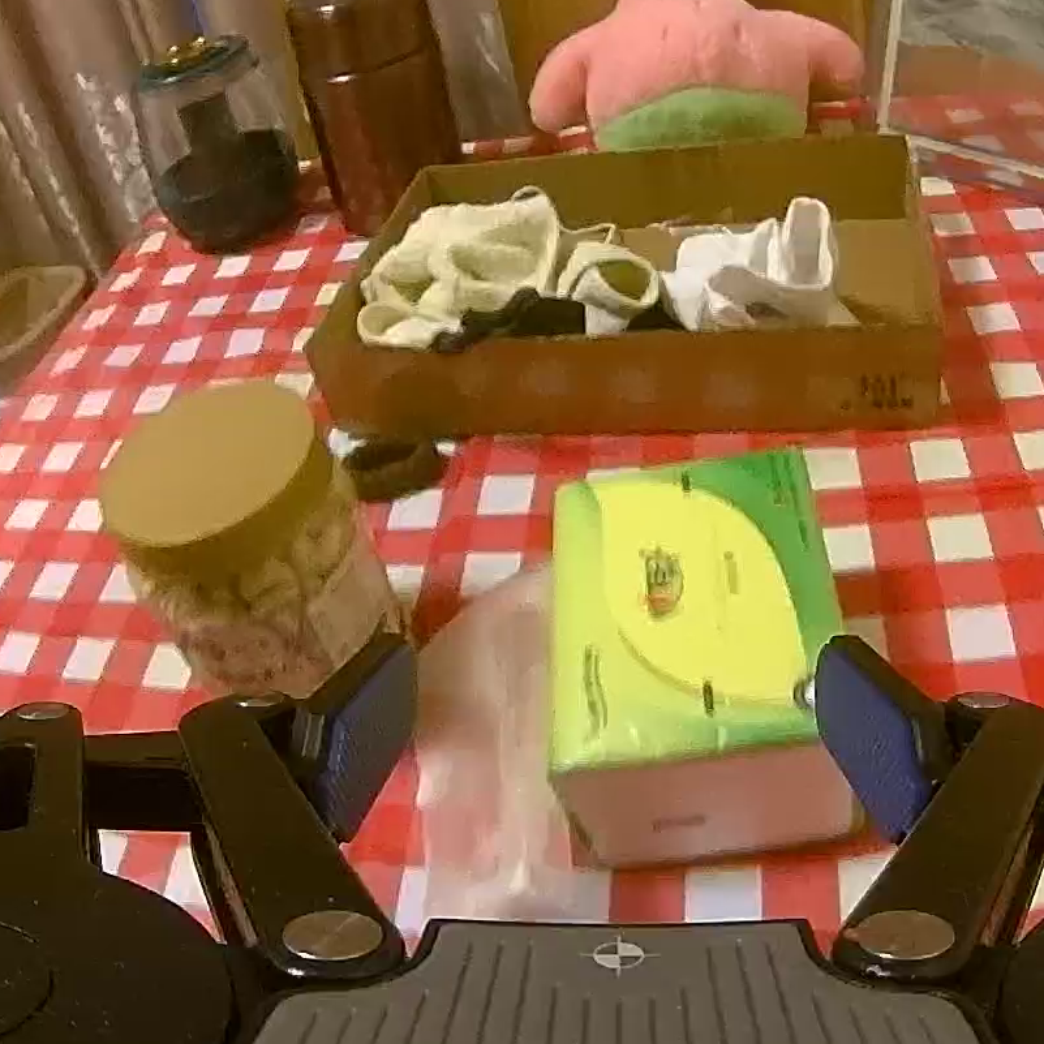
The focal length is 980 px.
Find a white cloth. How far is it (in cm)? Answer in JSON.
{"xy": [767, 275], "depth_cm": 46.5}
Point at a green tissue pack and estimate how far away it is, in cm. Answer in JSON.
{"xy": [695, 592], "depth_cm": 32.2}
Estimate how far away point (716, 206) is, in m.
0.652
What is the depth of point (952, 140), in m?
0.652
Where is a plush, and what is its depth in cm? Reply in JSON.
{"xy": [681, 63], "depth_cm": 63.3}
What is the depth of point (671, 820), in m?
0.305
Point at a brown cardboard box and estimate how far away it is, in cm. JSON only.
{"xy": [876, 374], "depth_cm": 46.6}
